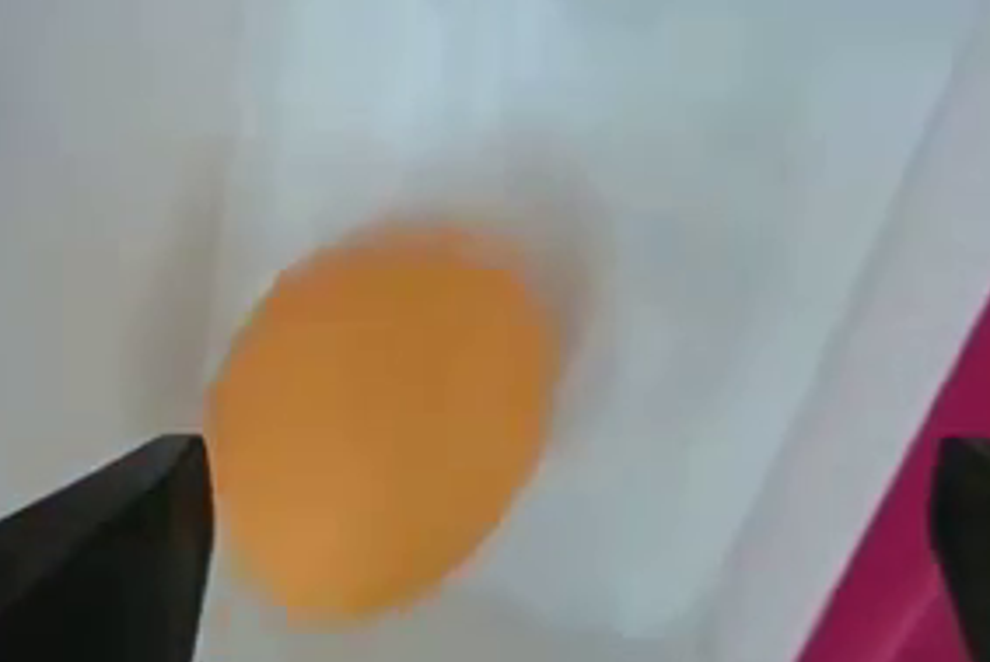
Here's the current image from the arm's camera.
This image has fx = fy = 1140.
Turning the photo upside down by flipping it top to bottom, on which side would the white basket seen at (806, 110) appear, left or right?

Right

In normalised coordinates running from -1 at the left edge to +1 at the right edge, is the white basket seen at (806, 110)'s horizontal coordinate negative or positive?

Positive

